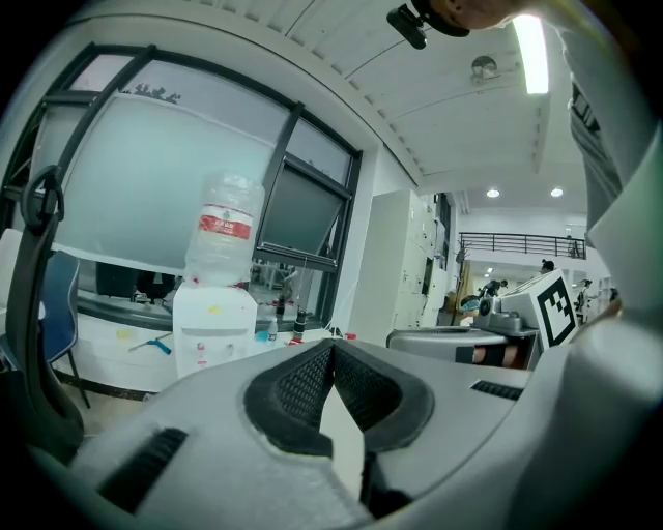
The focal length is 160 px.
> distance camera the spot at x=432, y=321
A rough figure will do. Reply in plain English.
The camera sees the spot at x=432, y=321 at a depth of 1.8 metres.
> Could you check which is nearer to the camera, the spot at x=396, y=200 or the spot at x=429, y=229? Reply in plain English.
Of the spot at x=396, y=200 and the spot at x=429, y=229, the shallower in depth is the spot at x=396, y=200.
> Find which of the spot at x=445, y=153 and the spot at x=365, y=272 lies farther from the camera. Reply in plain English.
Out of the spot at x=445, y=153 and the spot at x=365, y=272, the one further from the camera is the spot at x=445, y=153.
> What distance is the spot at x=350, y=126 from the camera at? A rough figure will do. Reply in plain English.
The spot at x=350, y=126 sits 1.4 metres from the camera.
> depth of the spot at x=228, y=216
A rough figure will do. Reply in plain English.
From the look of it, the spot at x=228, y=216 is 0.5 metres from the camera.
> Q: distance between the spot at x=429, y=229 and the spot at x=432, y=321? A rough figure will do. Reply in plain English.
The segment joining the spot at x=429, y=229 and the spot at x=432, y=321 has a length of 1.2 metres.
